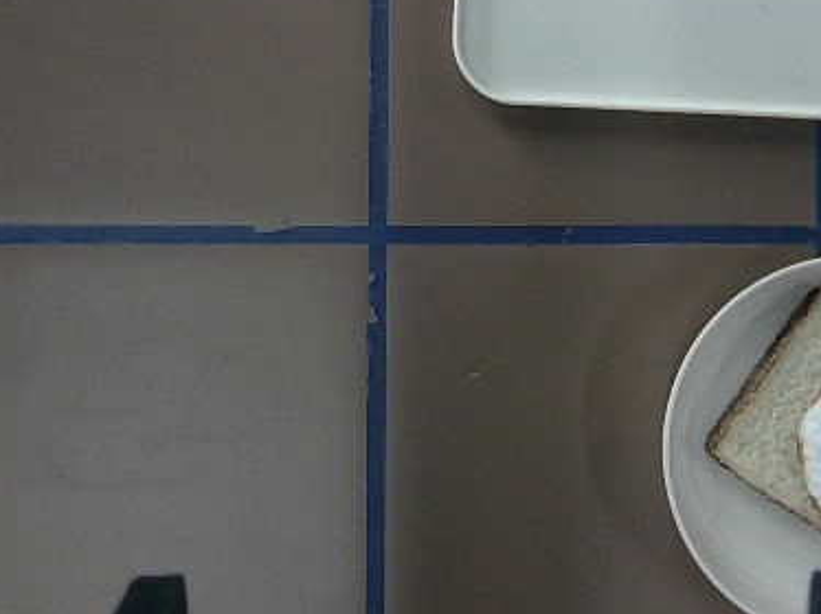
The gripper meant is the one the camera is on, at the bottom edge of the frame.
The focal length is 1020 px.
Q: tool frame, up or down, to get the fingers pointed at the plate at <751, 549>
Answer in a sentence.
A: You'd move down.
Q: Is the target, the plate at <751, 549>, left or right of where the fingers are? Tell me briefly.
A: Right, that's it.
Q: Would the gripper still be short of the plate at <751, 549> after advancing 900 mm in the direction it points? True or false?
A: false
